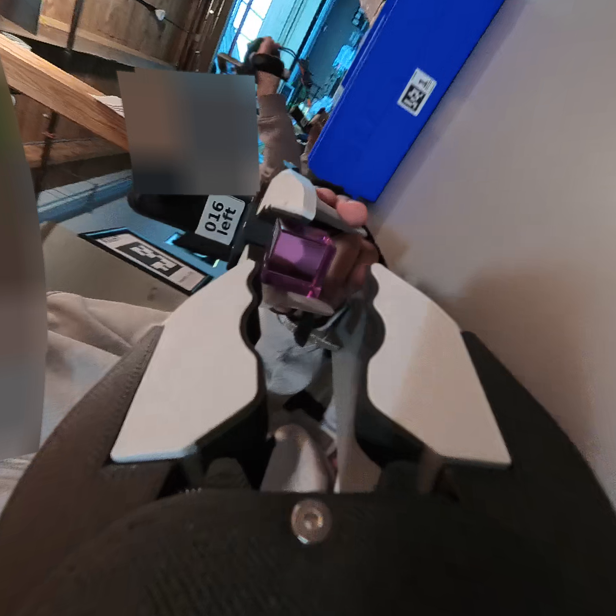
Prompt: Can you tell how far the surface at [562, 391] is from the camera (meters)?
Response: 0.120

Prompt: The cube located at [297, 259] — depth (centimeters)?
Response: 13.8

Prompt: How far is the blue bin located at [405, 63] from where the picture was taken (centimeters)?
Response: 36.5

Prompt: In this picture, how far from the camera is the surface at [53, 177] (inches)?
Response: 160.3

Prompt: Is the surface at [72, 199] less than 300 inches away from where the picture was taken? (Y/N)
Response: Y

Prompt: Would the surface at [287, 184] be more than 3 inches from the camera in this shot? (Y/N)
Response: Y

